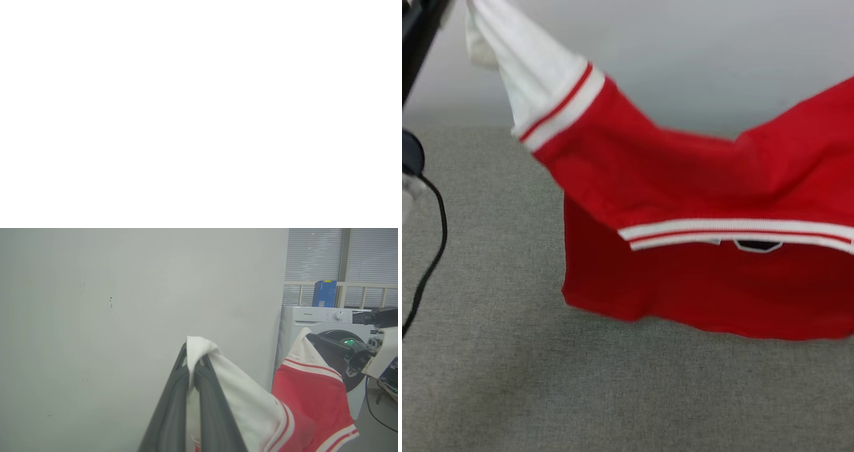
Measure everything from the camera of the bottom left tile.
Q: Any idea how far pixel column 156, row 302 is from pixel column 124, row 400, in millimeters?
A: Close to 405 mm.
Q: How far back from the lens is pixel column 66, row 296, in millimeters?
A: Looks like 454 mm.
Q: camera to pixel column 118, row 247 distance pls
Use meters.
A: Somewhere near 0.518 m.
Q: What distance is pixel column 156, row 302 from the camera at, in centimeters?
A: The depth is 61.4 cm.
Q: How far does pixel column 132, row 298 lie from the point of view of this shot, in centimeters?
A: About 56.2 cm from the camera.
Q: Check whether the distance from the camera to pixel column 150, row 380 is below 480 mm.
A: no
